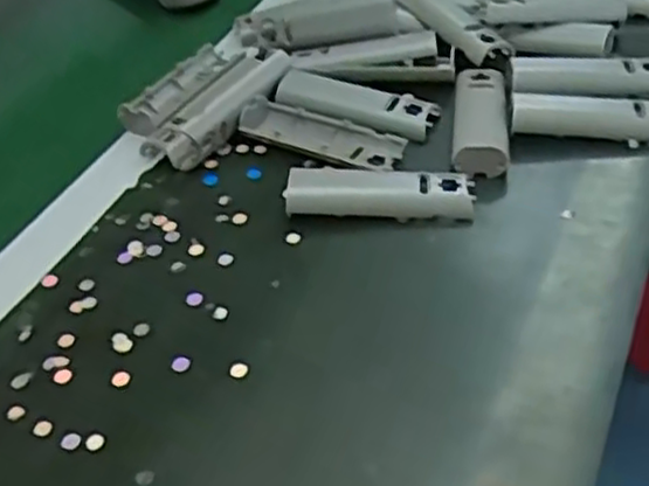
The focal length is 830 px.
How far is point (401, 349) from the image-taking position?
1.298 ft

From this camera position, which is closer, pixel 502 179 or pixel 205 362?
pixel 205 362

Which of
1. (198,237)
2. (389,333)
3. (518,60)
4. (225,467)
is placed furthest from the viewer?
(518,60)

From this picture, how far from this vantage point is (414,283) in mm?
423

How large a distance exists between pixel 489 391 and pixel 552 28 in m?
0.316

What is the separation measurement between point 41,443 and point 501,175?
0.291 m

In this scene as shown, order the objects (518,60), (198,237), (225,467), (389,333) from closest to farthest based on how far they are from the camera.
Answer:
1. (225,467)
2. (389,333)
3. (198,237)
4. (518,60)

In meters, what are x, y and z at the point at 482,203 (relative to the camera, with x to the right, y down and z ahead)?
(0.091, -0.023, 0.481)

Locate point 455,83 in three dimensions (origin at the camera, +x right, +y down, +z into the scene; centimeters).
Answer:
(8.9, -10.8, 56.5)

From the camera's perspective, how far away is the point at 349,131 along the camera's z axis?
527 mm

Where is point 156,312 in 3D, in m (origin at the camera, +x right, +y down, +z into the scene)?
(-0.087, 0.036, 0.433)

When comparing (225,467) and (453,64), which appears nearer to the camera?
(225,467)

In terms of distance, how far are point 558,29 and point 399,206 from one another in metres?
0.215

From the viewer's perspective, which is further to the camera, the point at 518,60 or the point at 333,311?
the point at 518,60

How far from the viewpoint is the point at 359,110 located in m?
0.539

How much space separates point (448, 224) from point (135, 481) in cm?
21.3

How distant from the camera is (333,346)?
1.316ft

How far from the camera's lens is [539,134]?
19.96 inches

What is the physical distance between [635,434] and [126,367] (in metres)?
1.121

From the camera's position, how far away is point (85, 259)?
0.471m

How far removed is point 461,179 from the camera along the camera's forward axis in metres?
0.475

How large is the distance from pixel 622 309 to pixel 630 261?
3.4 cm

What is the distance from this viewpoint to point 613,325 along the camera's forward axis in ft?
1.302
